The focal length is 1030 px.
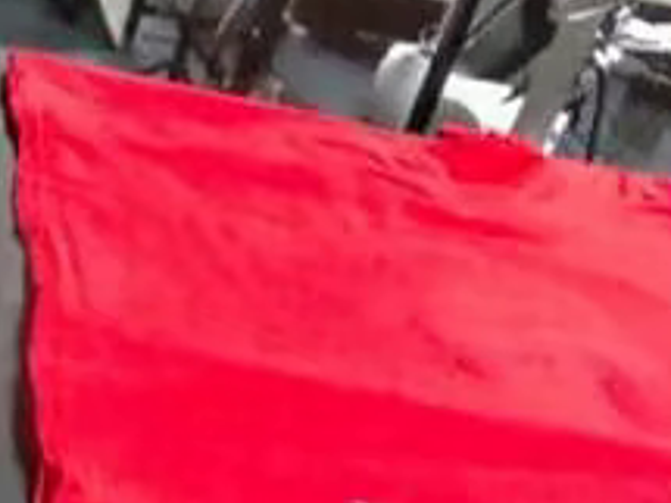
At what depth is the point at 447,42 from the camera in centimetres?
265.8

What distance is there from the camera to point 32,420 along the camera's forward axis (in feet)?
1.053

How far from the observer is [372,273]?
510 millimetres

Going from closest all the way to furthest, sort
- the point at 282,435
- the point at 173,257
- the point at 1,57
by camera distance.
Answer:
the point at 282,435
the point at 173,257
the point at 1,57

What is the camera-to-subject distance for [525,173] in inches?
27.86

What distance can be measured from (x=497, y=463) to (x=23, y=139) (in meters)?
0.272

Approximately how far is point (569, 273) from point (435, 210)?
79 mm

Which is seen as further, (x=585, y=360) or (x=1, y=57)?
(x=1, y=57)

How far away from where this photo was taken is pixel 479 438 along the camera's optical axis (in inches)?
15.99

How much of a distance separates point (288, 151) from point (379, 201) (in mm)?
60

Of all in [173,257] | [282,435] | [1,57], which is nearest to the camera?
[282,435]

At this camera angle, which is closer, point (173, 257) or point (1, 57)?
point (173, 257)

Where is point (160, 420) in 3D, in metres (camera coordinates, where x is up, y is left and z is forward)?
(-0.058, 0.060, 0.346)

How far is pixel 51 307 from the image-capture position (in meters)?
0.379

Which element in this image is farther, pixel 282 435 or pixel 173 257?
pixel 173 257

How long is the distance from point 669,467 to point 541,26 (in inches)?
114.85

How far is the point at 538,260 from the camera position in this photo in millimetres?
594

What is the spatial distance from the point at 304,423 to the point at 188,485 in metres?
0.066

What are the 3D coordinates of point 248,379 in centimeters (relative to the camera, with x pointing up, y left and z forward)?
(-4.8, 3.4, 38.6)

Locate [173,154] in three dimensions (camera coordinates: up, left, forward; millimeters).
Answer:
(52, 88, 545)

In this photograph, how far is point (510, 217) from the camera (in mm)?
632

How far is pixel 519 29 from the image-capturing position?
3276 millimetres

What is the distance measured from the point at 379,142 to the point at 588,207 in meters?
0.135
